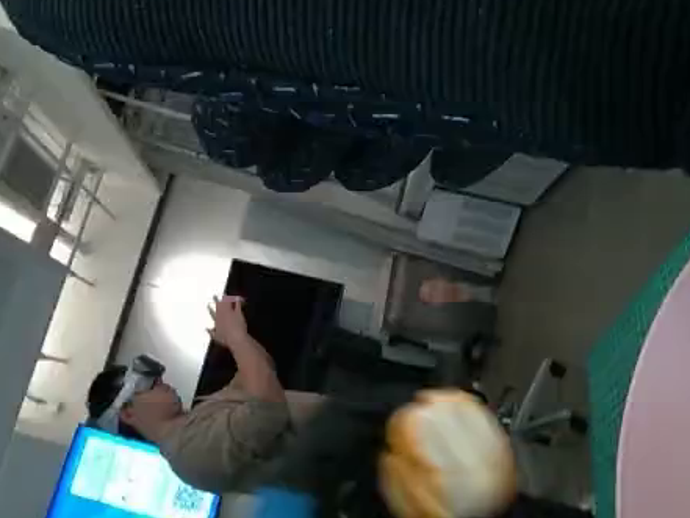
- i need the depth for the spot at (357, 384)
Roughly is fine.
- 3.0 m
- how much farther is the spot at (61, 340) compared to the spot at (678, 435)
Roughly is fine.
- 3.7 m
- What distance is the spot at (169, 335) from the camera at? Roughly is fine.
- 4.1 m
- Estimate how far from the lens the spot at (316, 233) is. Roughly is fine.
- 4.4 m
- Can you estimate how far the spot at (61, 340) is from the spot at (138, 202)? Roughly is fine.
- 1.1 m
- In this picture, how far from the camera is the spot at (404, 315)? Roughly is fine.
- 4.1 m
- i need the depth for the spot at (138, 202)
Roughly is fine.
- 4.4 m
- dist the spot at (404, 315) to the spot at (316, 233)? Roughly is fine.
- 0.8 m
